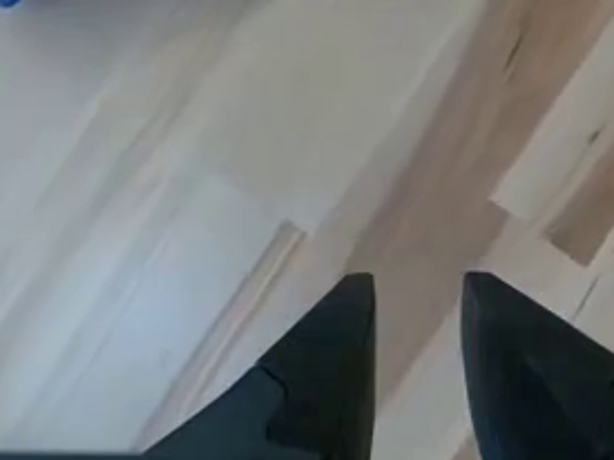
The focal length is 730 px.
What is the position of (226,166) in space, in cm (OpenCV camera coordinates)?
(-2.8, -2.3, 26.2)

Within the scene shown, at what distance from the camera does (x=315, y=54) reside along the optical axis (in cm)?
25.7

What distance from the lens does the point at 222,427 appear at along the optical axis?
0.210ft

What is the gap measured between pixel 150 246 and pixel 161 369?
0.04m

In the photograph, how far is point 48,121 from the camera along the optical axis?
0.865 feet

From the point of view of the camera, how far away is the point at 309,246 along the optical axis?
0.26 meters

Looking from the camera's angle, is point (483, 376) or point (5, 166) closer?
point (483, 376)

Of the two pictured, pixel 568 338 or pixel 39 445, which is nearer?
pixel 568 338

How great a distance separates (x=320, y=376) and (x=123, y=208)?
20.5cm

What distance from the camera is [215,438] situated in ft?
0.20

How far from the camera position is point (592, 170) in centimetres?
25.6

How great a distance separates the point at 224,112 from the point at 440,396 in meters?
0.13

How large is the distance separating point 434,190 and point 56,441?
0.16 meters

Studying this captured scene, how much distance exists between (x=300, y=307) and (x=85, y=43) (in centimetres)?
12.2

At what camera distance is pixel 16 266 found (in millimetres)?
269

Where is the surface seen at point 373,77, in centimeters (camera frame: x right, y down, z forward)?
(2.4, -5.5, 25.7)

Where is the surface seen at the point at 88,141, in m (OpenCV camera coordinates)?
(-0.078, -0.032, 0.264)

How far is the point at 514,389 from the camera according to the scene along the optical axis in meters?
0.08

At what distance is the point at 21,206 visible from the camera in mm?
267

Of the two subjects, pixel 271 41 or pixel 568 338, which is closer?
pixel 568 338

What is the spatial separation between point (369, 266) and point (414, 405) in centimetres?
5.3
